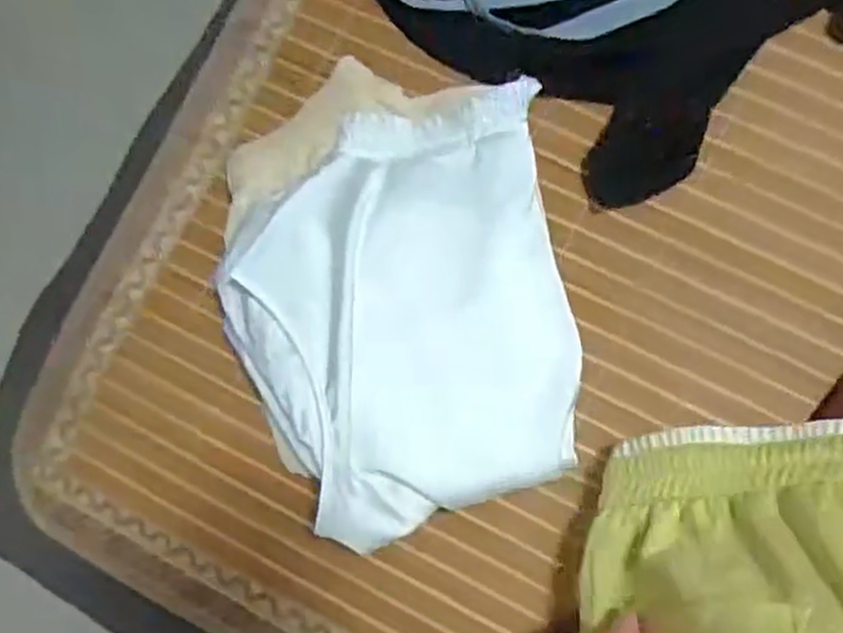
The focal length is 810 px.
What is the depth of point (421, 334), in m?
0.548
